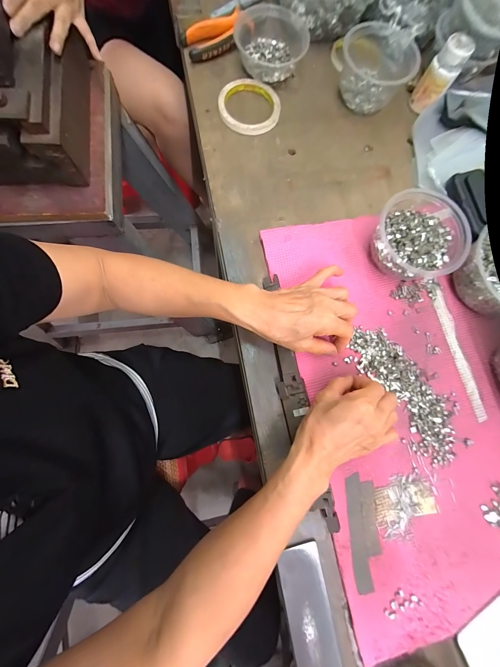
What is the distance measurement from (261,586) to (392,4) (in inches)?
32.35

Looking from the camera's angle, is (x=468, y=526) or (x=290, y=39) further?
(x=290, y=39)

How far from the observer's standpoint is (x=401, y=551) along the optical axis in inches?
12.03

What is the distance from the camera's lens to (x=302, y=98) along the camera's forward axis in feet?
1.445

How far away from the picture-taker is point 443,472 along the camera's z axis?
0.327m

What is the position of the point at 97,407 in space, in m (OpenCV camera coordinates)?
(-0.180, 0.088, 0.308)

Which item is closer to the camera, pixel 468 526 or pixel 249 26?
pixel 468 526

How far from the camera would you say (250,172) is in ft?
1.291

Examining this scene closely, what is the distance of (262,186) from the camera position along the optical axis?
1.286 ft

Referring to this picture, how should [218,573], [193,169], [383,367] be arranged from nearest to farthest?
[218,573]
[383,367]
[193,169]

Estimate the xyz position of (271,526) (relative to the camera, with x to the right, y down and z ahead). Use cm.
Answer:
(2.0, 18.2, 24.6)

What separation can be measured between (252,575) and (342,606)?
0.154m

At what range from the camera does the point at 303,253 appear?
36.9cm

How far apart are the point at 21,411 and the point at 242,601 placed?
9.74 inches

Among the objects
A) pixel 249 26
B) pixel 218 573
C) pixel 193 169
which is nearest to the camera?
pixel 218 573

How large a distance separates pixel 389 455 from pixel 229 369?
340 mm

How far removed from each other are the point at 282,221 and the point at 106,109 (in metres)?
0.362

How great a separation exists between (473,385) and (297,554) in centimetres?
31.1

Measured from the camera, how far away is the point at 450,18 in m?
0.400

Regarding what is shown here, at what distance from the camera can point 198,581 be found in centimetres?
23.9

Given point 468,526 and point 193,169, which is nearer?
point 468,526

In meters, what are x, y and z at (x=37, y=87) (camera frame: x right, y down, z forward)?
(-0.268, -0.310, 0.329)

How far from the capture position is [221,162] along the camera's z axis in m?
0.402
